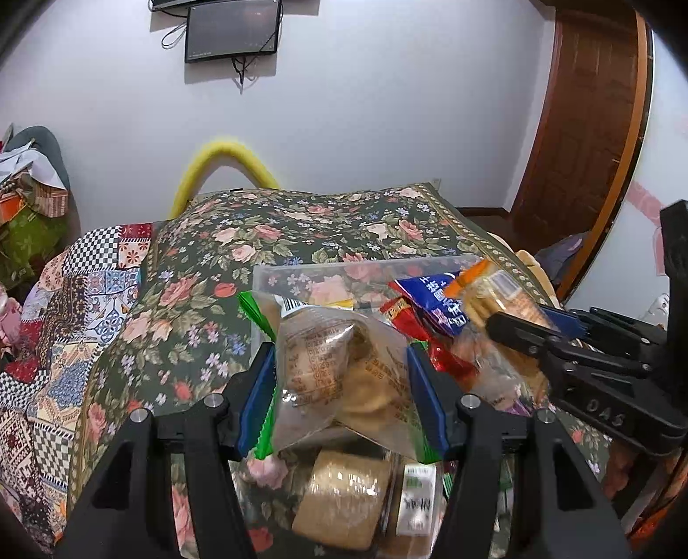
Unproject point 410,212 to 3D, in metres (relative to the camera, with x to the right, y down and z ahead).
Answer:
(0.134, -0.137, 0.530)

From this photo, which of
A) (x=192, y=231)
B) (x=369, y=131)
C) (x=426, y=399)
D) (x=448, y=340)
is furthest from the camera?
(x=369, y=131)

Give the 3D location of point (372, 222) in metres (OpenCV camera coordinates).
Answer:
(0.054, -0.110, 0.515)

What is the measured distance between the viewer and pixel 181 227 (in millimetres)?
462

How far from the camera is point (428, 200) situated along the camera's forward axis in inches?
22.41

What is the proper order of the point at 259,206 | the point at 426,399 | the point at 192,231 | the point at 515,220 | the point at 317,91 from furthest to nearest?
the point at 515,220 → the point at 317,91 → the point at 259,206 → the point at 192,231 → the point at 426,399

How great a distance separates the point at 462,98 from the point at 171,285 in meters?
1.72

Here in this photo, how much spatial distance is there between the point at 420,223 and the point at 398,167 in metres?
1.11

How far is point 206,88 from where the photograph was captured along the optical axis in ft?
2.74

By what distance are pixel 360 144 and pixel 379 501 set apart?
143.6cm

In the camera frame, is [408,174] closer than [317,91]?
No

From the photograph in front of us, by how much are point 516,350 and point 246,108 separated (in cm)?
127.7

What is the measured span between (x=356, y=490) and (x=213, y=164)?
4.277 feet

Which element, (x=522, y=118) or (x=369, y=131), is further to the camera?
(x=522, y=118)

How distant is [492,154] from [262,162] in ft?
5.15

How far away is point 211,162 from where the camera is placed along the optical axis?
3.474 ft

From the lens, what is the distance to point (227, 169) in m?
1.12

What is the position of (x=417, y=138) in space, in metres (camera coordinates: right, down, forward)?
(0.417, -0.805, 1.361)

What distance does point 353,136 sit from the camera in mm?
1247

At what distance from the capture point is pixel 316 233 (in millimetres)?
458

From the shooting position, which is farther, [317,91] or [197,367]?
[317,91]

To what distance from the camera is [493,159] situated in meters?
1.64

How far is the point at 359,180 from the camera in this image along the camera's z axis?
1.44m
